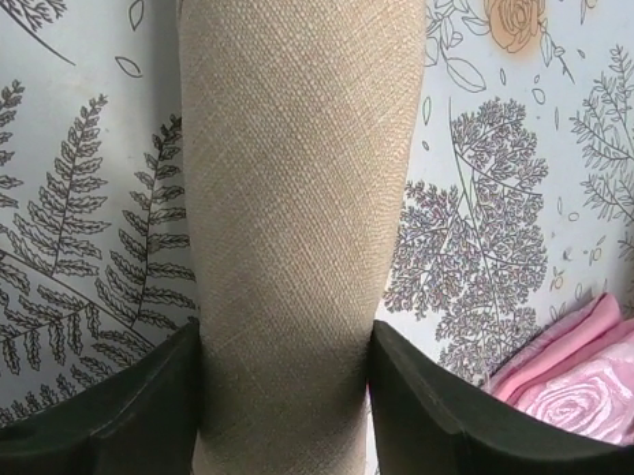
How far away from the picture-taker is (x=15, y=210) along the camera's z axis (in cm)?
12.0

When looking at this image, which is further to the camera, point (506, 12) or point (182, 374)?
point (506, 12)

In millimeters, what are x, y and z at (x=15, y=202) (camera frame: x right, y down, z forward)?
(-69, -8, 120)

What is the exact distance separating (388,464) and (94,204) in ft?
0.300

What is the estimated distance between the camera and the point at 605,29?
223 millimetres

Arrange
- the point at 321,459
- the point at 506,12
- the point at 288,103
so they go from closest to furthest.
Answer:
the point at 288,103 < the point at 321,459 < the point at 506,12

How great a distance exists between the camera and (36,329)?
12.7 centimetres

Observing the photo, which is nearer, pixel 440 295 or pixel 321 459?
pixel 321 459

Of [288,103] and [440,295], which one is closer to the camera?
[288,103]

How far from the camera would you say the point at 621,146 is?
0.247m

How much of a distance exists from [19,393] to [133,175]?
2.42 inches

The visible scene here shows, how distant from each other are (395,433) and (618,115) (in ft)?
0.650

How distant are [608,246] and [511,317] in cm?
6.9

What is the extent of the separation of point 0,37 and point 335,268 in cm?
8.7

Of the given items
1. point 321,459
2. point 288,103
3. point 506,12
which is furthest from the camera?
point 506,12

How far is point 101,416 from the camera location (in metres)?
0.079

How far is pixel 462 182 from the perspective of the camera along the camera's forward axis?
0.197 meters

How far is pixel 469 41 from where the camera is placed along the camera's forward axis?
0.185 meters

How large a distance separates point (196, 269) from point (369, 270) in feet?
0.136

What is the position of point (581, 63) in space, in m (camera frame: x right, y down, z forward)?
(0.104, -0.068, 0.219)

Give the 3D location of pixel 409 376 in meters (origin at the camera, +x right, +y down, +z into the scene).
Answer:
(0.017, 0.026, 0.101)

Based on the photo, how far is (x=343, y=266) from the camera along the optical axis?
12.1 cm

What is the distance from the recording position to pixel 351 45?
4.38 inches
